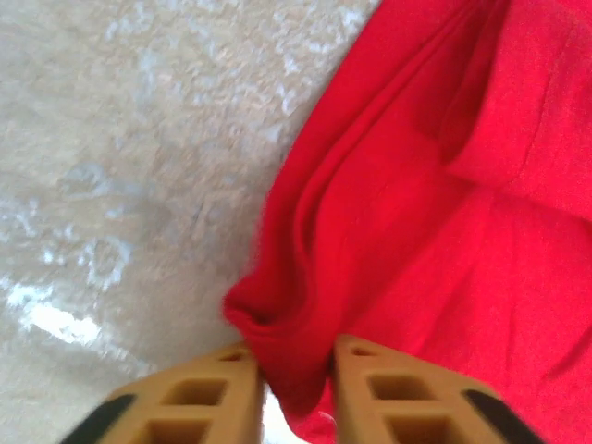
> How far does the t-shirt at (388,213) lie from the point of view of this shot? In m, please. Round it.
0.09 m.
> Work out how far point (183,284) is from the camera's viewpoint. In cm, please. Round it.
9 cm.
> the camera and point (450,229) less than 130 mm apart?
Yes.
